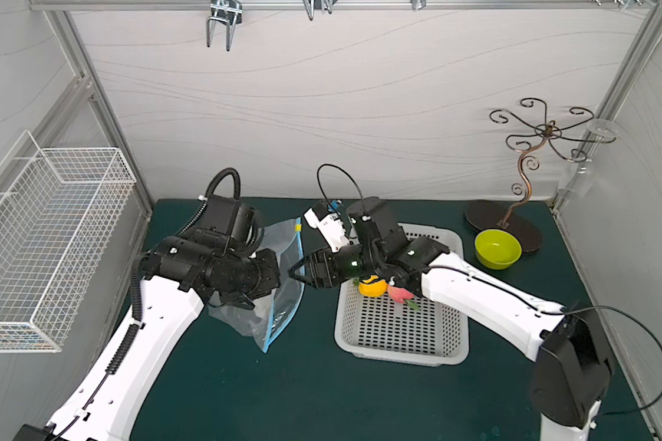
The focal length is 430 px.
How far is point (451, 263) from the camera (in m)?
0.605
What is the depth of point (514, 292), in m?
0.547
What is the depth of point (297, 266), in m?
0.759
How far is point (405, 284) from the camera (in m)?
0.621
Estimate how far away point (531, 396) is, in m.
0.531
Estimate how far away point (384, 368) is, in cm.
92.6
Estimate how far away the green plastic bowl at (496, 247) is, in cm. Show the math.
True size ≈ 11.7 cm
Edge pixels: (480, 230), (513, 264)
Apparent size = sqrt((513 - 480)^2 + (264 - 230)^2) = 47 px
Depth = focal length * true size / apparent size = 430 * 11.7 / 47 = 107.0 cm
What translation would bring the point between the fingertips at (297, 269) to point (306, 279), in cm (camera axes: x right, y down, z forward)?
1.9, 1.5, -5.3
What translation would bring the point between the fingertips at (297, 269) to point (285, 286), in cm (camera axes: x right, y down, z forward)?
-3.0, 3.8, 4.9
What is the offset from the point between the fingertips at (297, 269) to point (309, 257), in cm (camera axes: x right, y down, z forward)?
2.6, -2.4, -8.1
